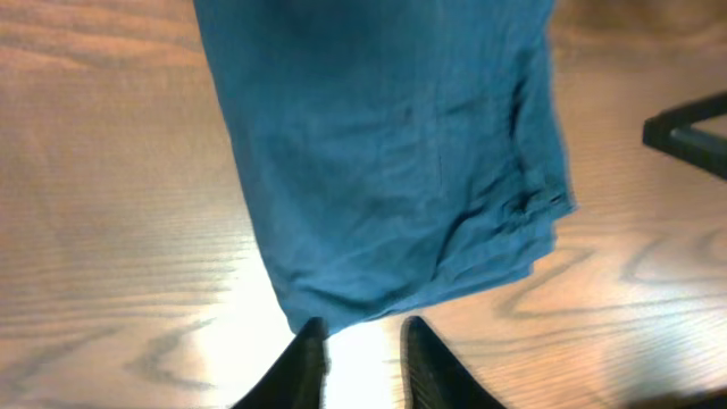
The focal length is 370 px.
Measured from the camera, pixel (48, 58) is 23 centimetres away.
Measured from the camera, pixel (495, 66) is 30 centimetres away.
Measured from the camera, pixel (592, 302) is 37 centimetres away.
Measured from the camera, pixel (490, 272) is 33 centimetres away.
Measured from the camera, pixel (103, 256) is 26 centimetres away.
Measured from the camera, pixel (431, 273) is 31 centimetres away.
